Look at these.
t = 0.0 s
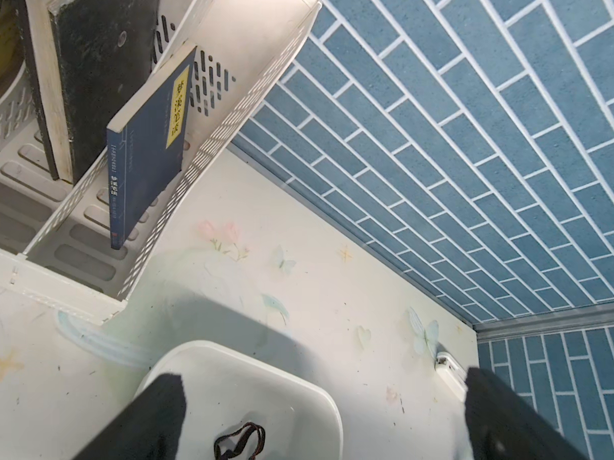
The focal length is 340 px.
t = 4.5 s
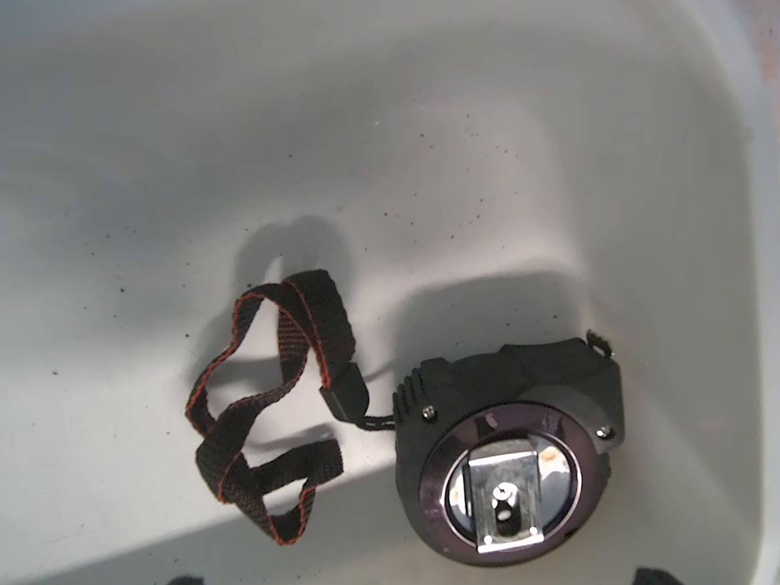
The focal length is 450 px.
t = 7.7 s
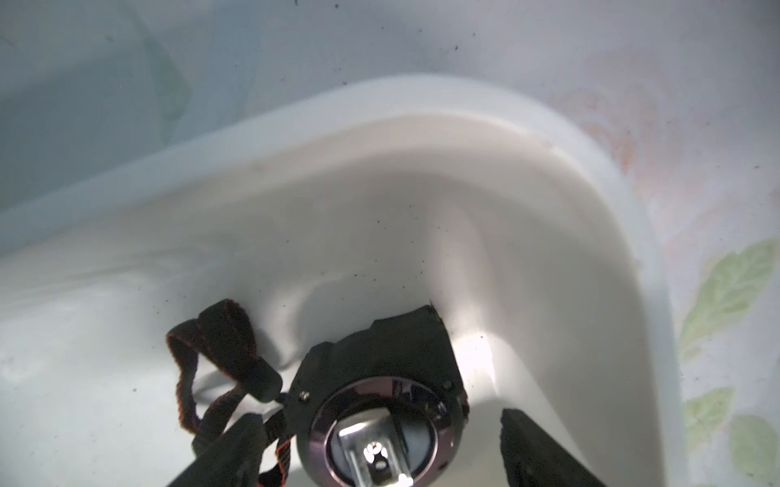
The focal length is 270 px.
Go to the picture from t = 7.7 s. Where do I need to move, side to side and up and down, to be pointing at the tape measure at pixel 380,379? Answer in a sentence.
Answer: Slide 0.1 centimetres to the left and 1.6 centimetres up.
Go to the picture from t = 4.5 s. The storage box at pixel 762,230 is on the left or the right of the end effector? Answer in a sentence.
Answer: It's right for the storage box at pixel 762,230.
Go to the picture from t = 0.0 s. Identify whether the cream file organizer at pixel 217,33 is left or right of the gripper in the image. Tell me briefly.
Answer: From what I can see, left.
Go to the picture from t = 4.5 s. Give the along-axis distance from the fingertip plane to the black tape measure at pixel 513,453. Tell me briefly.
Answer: 2.7 centimetres forward.
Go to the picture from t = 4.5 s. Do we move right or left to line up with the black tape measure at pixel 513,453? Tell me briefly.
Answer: Right.
